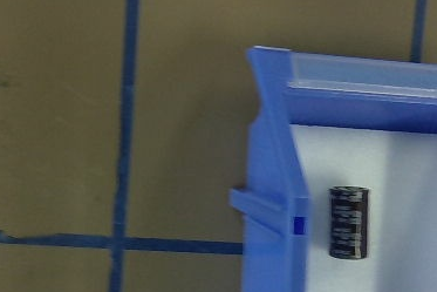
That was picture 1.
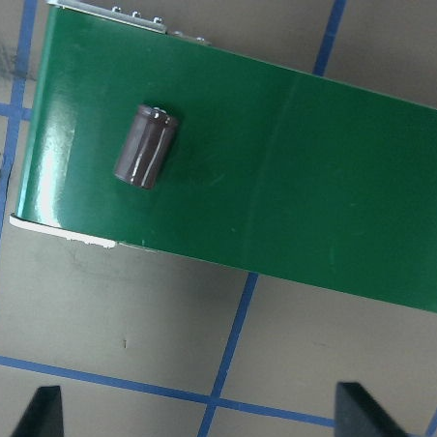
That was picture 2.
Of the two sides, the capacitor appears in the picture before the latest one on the right.
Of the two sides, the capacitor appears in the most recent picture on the left.
